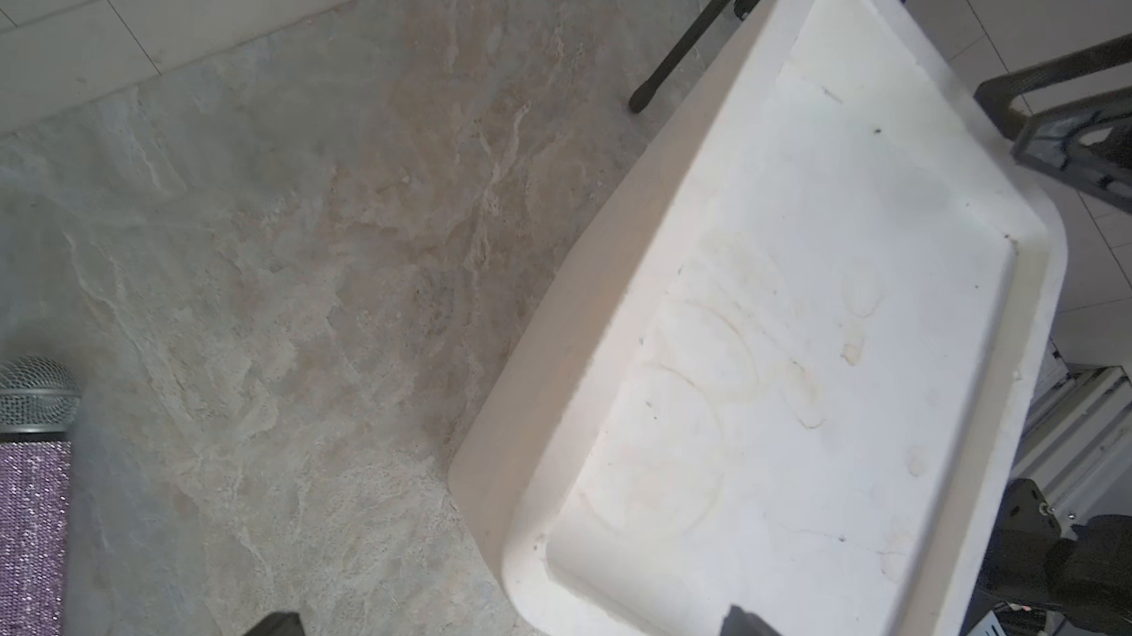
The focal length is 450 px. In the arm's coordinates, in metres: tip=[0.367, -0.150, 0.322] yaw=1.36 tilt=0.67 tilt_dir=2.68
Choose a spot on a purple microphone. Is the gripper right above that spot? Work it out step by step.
Purple microphone: pixel (29, 389)
Spot straight below the gripper: (483, 572)
Error right in the picture: about -0.285 m
Error up in the picture: about 0.078 m
Picture right, in the arm's axes = (cos(yaw), sin(yaw)) = (cos(1.36), sin(1.36)) = (0.209, 0.978)
Picture up, in the arm's axes = (-sin(yaw), cos(yaw)) = (-0.978, 0.209)
Move = error right * picture right + error up * picture up = -0.285 * (0.209, 0.978) + 0.078 * (-0.978, 0.209) = (-0.136, -0.262) m
New position = tip + move = (0.367, -0.150) + (-0.136, -0.262) = (0.231, -0.412) m
Distance to move = sqrt((-0.136)^2 + (-0.262)^2) = 0.295 m
Lined up (within 0.02 m)? 0.295 >= 0.02, so no
